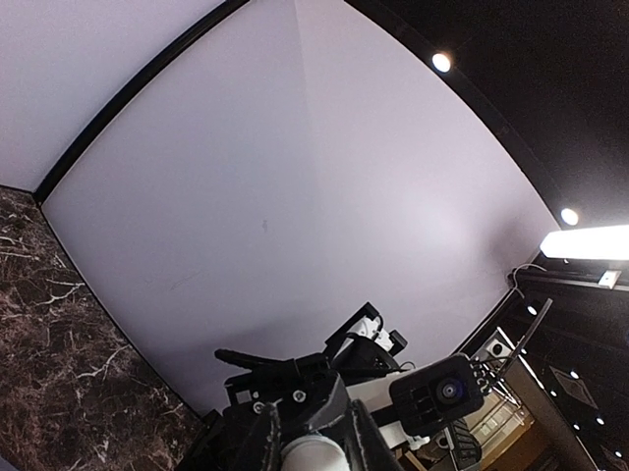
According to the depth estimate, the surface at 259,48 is 29 inches from the camera.
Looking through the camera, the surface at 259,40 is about 29 inches away.
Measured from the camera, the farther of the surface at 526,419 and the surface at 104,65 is the surface at 526,419.
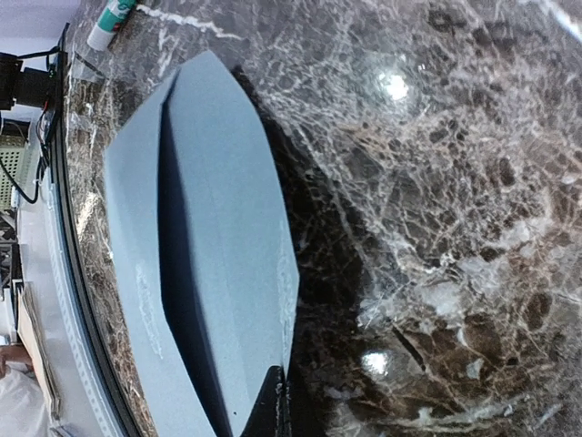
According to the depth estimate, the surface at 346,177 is 4 inches from the camera.
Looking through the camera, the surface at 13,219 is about 27 inches away.
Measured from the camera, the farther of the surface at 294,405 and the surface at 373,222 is the surface at 373,222.
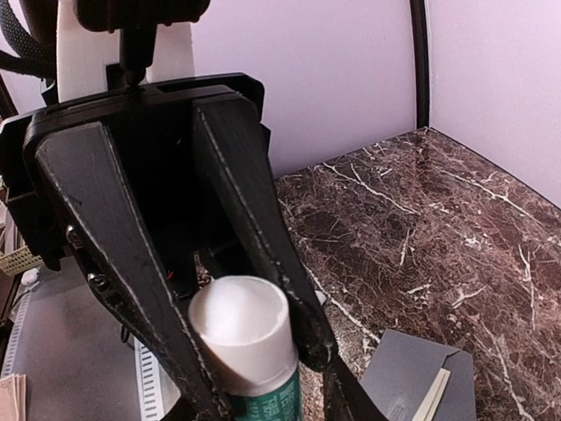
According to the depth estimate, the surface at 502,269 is 16 inches from the camera.
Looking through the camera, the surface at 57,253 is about 4 inches away.
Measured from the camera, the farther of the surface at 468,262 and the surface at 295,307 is the surface at 468,262.
